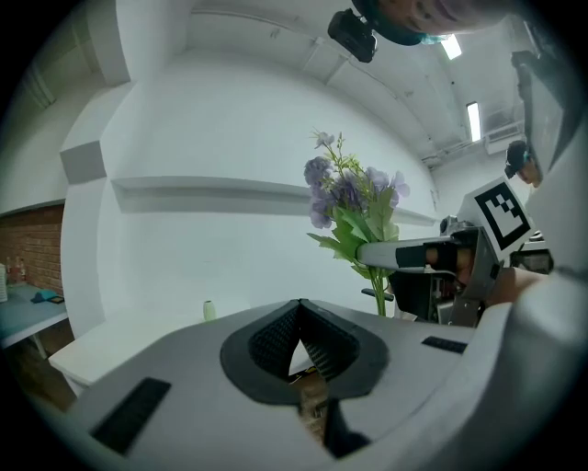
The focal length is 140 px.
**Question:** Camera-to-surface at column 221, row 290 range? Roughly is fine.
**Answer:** 34 cm

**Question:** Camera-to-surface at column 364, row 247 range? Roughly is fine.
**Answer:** 15 cm

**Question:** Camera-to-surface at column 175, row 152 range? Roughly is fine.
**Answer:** 29 cm

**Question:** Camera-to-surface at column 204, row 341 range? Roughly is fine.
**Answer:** 5 cm

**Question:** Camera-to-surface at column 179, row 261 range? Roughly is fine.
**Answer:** 31 cm

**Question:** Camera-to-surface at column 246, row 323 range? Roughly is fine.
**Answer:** 7 cm

